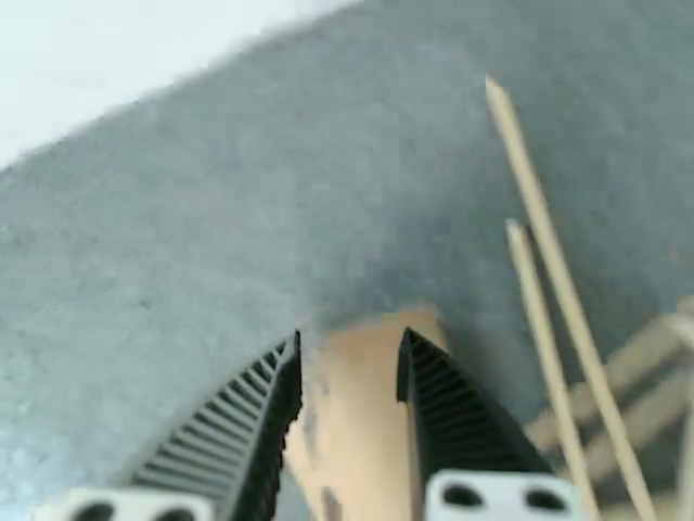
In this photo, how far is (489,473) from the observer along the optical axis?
0.08 metres

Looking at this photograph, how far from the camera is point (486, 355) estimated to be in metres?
0.18

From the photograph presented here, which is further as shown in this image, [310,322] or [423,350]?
[310,322]

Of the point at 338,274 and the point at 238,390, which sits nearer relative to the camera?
the point at 238,390

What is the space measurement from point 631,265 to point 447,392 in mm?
105

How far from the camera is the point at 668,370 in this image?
16.3cm

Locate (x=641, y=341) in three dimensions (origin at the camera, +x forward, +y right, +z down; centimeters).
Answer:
(16.4, 10.0, 2.7)

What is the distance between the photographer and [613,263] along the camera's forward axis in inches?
6.68

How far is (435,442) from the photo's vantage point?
8.8 centimetres

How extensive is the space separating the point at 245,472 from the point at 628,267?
14.7cm

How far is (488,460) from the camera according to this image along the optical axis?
83 mm

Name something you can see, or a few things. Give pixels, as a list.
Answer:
- tan paper cup (354, 422)

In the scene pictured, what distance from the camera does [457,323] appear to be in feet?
0.59

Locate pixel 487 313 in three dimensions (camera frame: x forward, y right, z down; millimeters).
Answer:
(180, 54, 20)

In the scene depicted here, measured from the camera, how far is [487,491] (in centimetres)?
7.4

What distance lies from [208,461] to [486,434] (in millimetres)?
49

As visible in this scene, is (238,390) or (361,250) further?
(361,250)

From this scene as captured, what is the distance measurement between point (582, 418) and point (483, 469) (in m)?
0.11
